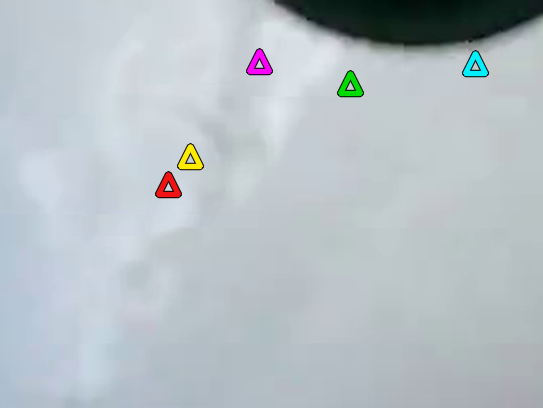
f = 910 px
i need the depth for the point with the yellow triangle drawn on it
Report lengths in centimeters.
21.7 centimetres
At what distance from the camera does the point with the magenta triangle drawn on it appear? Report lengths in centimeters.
20.4 centimetres
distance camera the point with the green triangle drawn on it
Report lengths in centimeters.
20.3 centimetres
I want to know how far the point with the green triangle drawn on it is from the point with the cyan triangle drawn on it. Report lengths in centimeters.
2.9 centimetres
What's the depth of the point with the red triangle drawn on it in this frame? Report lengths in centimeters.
22.2 centimetres
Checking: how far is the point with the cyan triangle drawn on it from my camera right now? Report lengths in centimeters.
19.7 centimetres
